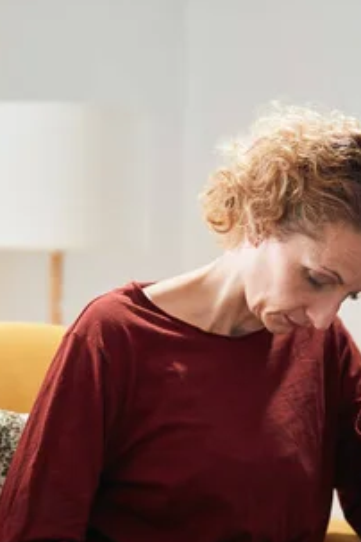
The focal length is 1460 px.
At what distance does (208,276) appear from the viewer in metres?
2.04

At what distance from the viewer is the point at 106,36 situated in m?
3.85

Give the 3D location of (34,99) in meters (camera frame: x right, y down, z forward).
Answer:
(-0.37, -0.43, 3.72)

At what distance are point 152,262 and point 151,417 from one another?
2055 millimetres

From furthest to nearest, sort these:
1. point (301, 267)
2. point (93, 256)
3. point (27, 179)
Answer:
point (93, 256)
point (27, 179)
point (301, 267)

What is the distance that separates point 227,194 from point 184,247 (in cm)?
205

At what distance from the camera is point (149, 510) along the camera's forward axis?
191 centimetres

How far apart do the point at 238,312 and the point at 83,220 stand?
112 cm

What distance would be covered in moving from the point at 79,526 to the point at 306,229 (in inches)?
18.9

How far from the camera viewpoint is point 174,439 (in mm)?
1919

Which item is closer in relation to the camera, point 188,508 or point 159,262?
point 188,508

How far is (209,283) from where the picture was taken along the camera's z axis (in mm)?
2036

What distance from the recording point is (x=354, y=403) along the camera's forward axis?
2169 mm

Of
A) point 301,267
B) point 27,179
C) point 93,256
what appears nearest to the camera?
point 301,267

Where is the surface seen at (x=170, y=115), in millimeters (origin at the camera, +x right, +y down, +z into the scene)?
(-27, -423, 4010)

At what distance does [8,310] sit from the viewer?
12.1 feet

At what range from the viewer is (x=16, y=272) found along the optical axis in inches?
145

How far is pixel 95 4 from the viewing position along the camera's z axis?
150 inches

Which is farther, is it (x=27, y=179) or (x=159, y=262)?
(x=159, y=262)

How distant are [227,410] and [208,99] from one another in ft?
6.92

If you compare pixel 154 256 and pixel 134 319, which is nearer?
pixel 134 319

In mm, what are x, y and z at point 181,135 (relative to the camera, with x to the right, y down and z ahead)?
(2, -373, 4044)

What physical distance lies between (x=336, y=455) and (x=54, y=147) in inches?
44.7
